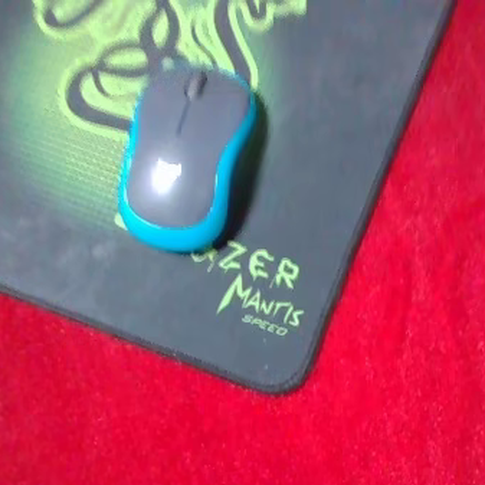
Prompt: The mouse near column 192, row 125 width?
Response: Probably around 0.052m.

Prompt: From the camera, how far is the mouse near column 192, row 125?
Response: Close to 0.425m.

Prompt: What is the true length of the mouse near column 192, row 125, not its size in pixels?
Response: My estimate is 0.094m.

